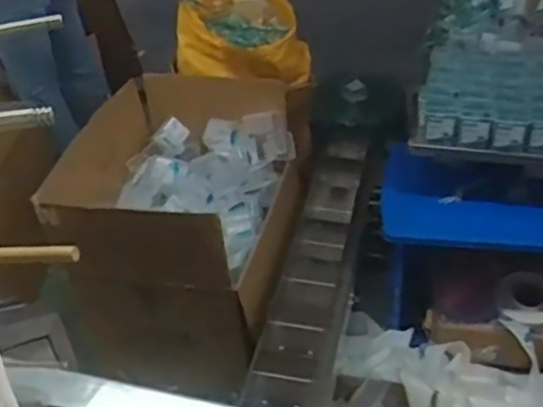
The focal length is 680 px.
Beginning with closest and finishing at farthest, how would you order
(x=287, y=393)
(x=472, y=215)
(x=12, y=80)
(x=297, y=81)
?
(x=287, y=393)
(x=472, y=215)
(x=297, y=81)
(x=12, y=80)

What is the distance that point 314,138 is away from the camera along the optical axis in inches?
81.78

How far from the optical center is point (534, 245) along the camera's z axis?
1.741 metres

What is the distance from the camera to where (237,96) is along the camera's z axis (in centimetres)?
192.0

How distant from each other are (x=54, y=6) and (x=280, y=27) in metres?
0.745

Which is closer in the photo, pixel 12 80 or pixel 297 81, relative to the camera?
pixel 297 81

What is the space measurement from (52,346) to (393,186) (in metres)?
1.166

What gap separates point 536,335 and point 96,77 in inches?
72.42

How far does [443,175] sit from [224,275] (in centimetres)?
65.9

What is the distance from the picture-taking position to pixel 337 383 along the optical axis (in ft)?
5.427

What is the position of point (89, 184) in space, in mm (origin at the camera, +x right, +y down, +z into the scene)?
(-467, -48, 1777)

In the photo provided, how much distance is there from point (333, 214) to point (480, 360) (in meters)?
0.583

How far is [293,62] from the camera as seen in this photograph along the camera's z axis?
6.715 ft

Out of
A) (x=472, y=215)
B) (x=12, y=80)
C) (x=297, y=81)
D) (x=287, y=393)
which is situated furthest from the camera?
(x=12, y=80)

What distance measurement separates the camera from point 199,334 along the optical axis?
166.3 centimetres

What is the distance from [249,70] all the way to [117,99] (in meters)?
0.362

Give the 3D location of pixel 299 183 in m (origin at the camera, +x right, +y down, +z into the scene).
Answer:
(0.081, -0.058, 1.997)

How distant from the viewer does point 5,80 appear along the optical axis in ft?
7.902

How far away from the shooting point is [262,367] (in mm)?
1520

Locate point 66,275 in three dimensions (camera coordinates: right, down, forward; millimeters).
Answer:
(-487, 173, 1644)

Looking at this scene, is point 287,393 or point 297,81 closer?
point 287,393

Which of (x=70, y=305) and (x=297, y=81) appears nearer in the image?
(x=70, y=305)

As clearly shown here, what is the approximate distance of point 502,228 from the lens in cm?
177.4
